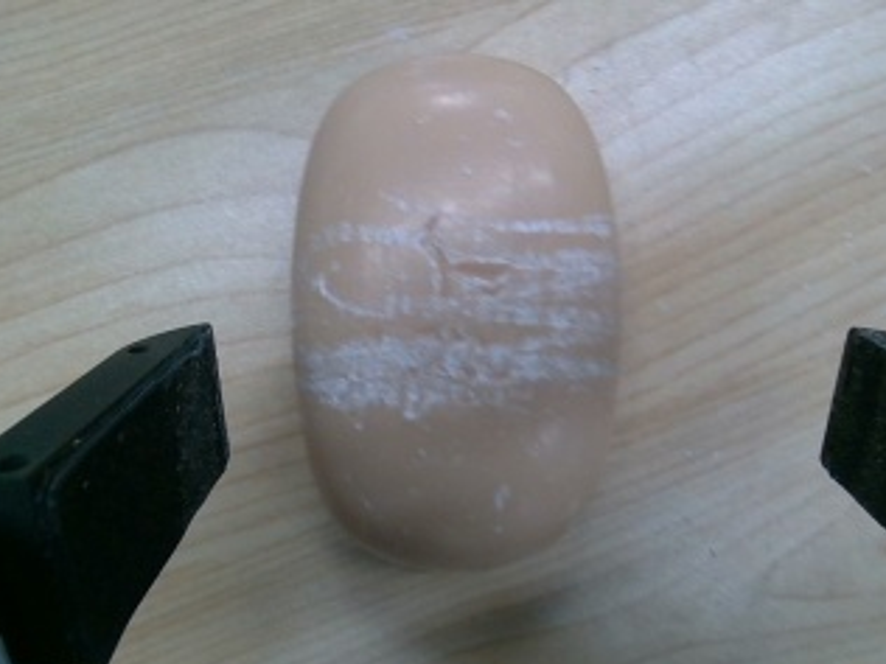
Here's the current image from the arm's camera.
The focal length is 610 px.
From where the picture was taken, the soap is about 3.9 in away.
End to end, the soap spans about 3.5 in.
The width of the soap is 2.2 in.
